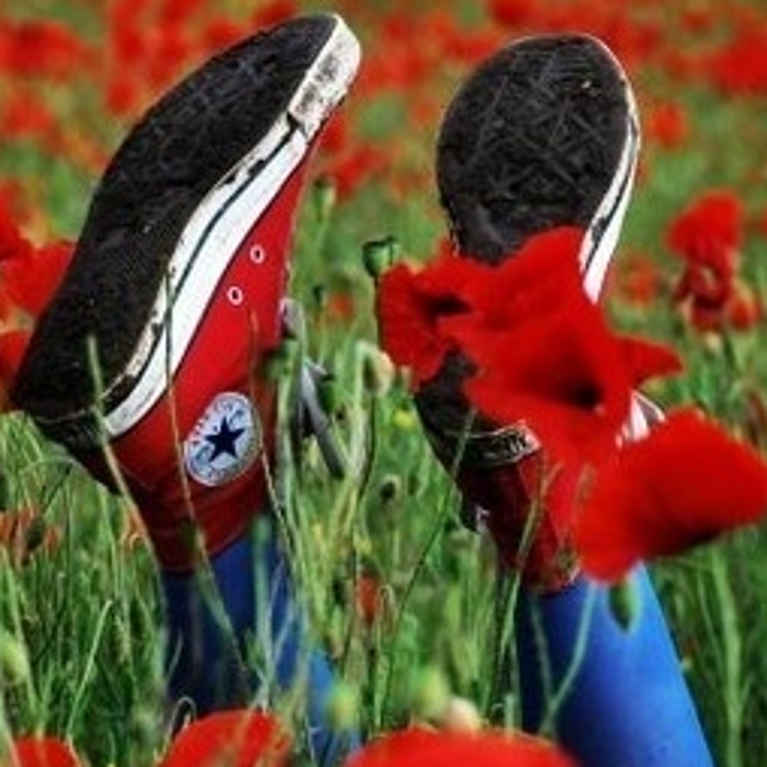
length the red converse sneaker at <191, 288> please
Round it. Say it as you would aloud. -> twenty-three centimetres
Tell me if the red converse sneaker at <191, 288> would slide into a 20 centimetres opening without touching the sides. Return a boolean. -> true
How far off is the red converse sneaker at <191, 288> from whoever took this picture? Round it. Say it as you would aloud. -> one hundred forty centimetres
